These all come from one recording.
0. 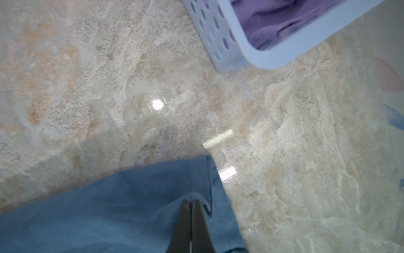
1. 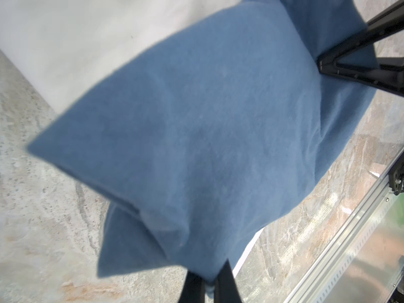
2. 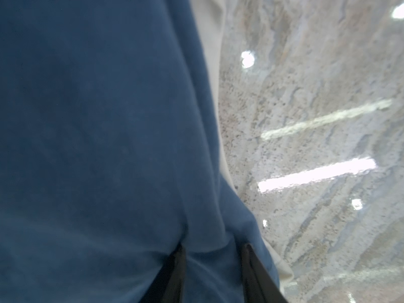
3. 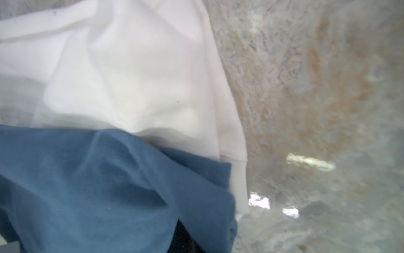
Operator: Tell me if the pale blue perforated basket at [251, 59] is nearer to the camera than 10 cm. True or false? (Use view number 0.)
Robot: True
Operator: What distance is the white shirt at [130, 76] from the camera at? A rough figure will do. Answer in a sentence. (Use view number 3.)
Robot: The distance between the camera and the white shirt at [130, 76] comes out to 9 cm.
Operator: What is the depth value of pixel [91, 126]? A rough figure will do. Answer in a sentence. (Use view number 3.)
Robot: Measured from the camera, pixel [91, 126] is 11 cm away.
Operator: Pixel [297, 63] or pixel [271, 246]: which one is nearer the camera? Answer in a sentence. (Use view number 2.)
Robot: Looking at pixel [297, 63] and pixel [271, 246], what sits nearer the lens is pixel [297, 63].
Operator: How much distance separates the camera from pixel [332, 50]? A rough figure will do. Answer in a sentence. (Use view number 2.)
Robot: Pixel [332, 50] has a depth from the camera of 7 cm.
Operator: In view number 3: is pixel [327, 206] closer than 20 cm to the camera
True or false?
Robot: True
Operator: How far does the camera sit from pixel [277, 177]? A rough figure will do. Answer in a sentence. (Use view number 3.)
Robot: The camera sees pixel [277, 177] at a depth of 9 cm.
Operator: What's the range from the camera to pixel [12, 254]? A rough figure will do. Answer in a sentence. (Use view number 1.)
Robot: The distance between the camera and pixel [12, 254] comes out to 15 cm.
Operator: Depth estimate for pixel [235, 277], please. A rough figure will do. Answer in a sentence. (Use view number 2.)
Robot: Seen from the camera, pixel [235, 277] lies at a depth of 9 cm.
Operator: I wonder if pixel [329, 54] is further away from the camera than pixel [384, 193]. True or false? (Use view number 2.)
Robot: False
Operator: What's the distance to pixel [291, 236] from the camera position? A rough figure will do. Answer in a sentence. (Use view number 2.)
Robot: The distance from the camera to pixel [291, 236] is 11 cm.
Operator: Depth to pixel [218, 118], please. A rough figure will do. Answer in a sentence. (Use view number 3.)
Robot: By my estimate, pixel [218, 118] is 9 cm from the camera.
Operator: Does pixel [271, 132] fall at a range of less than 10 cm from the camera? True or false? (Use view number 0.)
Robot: False
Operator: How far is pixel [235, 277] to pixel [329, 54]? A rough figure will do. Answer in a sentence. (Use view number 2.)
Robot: The 3D distance between pixel [235, 277] and pixel [329, 54] comes to 11 cm.
